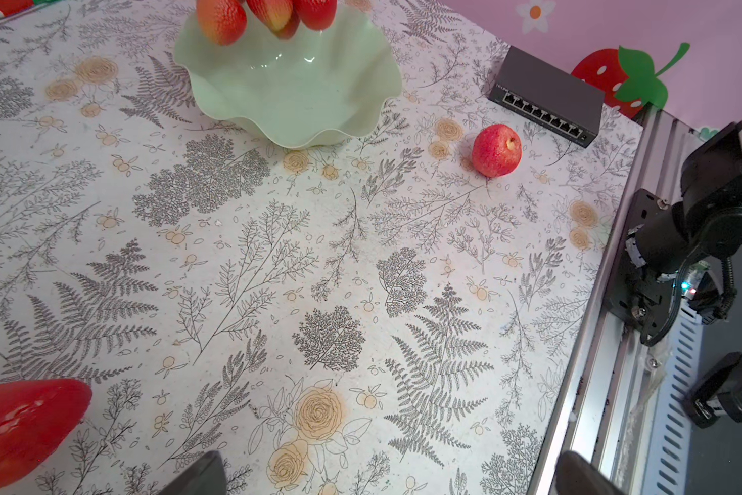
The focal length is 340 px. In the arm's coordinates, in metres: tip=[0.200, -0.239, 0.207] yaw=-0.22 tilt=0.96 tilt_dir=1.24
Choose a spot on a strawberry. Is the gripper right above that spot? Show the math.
Strawberry: pixel (2, 435)
Spot straight below the gripper: (352, 466)
Gap right in the image ≈ -0.210 m
Gap up in the image ≈ 0.018 m
Image right, in the arm's axes = (cos(yaw), sin(yaw)) = (cos(-0.22), sin(-0.22)) = (0.976, -0.218)
Image up, in the arm's axes = (-sin(yaw), cos(yaw)) = (0.218, 0.976)
Move = gap right · image right + gap up · image up = -0.210 · (0.976, -0.218) + 0.018 · (0.218, 0.976) = (-0.201, 0.063) m
New position = tip + move = (0.200, -0.239) + (-0.201, 0.063) = (-0.001, -0.176) m
Length of the move = √((-0.201)² + 0.063²) = 0.211 m
Lined up (within 0.02 m)? 0.211 ≥ 0.02, so no
